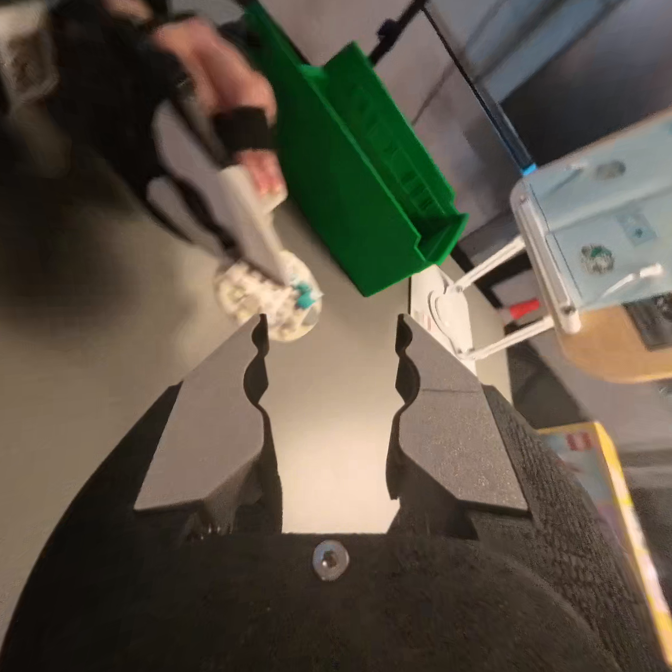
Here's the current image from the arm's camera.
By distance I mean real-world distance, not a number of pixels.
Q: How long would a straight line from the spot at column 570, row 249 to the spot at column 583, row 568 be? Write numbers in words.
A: Forty-three centimetres.
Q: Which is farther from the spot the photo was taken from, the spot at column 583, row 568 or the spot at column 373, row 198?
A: The spot at column 373, row 198.
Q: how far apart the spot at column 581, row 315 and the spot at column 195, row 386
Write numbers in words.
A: Forty centimetres.
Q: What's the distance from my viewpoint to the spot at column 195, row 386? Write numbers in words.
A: Nine centimetres.
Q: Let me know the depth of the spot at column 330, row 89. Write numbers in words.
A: Forty-five centimetres.
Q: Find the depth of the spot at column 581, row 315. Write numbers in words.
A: Thirty-four centimetres.
